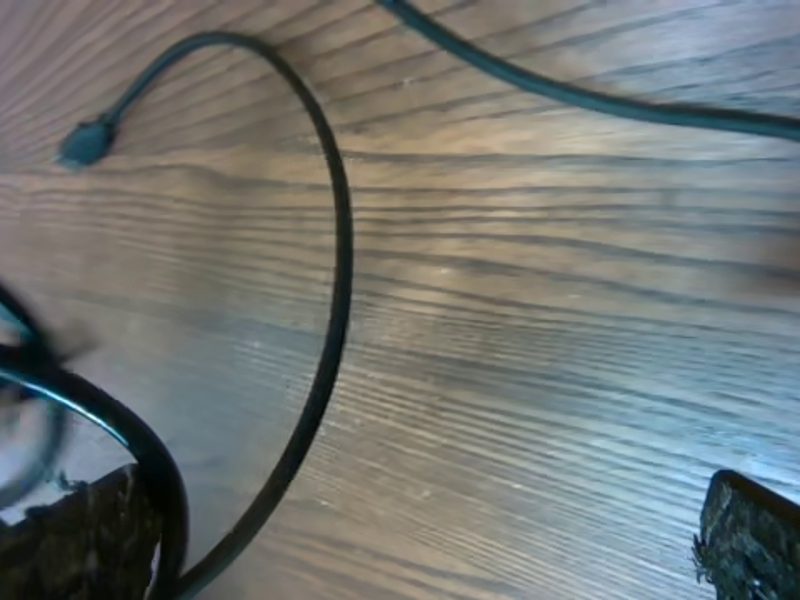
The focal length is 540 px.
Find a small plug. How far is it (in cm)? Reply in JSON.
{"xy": [85, 144], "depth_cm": 25.6}
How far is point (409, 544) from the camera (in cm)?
22.5
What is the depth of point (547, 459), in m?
0.171
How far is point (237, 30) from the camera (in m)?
0.185
